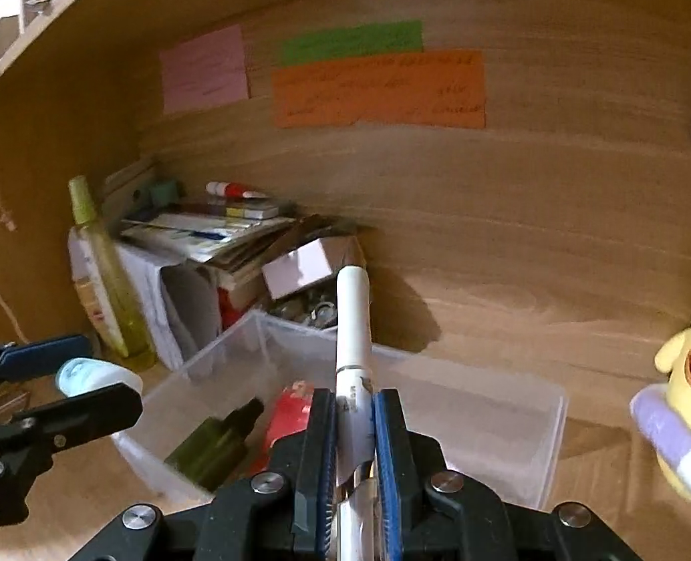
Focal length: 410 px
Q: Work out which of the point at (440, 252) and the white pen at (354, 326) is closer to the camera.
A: the white pen at (354, 326)
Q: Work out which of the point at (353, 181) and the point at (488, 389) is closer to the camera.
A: the point at (488, 389)
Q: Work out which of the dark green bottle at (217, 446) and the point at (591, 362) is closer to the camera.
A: the dark green bottle at (217, 446)
